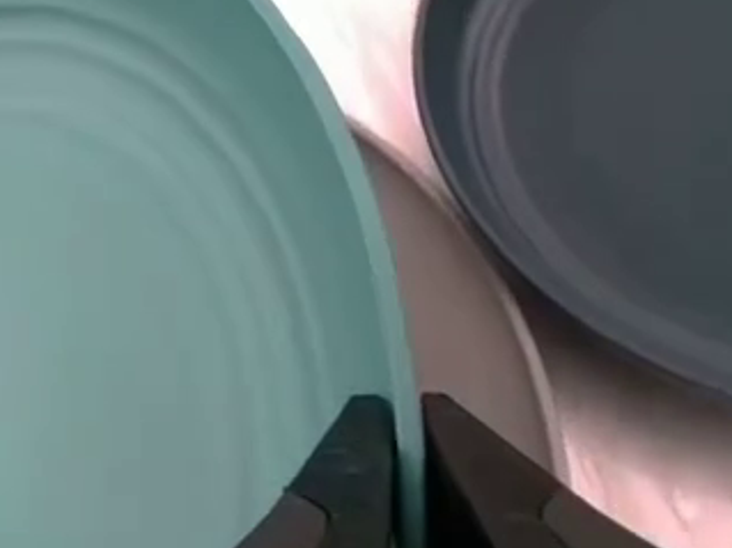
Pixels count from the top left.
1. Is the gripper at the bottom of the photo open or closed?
The gripper is closed around the rim of a plate.
2. What's the camera depth reading for the spot at pixel column 340, row 432?
9.0 cm
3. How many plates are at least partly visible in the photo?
Three plates
4. Please determine whether the grey plate at column 473, row 345 is closer to the camera than the spot at pixel column 329, row 434.
no
5. Order the spot at pixel column 349, row 47 and the spot at pixel column 8, row 113 by distance to the camera: which is closest?
the spot at pixel column 8, row 113
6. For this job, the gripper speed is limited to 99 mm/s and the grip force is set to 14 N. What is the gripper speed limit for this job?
The gripper speed limit for this job is 99 mm/s.
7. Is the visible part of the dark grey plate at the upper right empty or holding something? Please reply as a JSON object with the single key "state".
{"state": "empty"}
